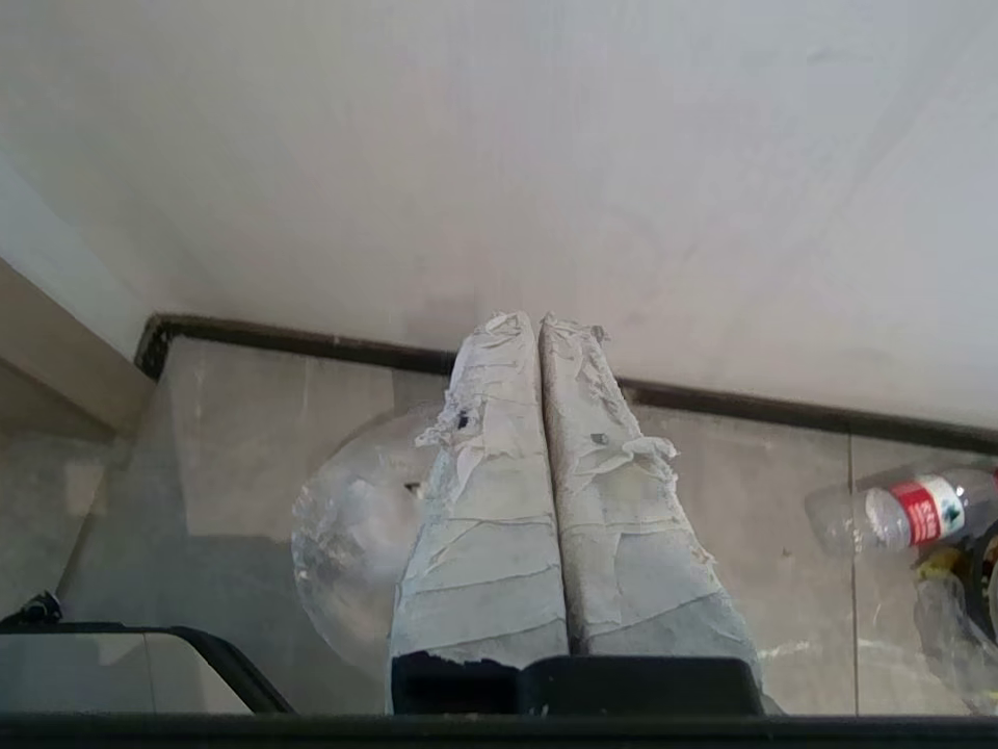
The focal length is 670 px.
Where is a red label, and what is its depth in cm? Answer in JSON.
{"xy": [911, 492], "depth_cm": 66.9}
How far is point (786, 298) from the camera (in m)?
0.550
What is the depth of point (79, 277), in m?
0.678
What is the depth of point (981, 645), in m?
0.618
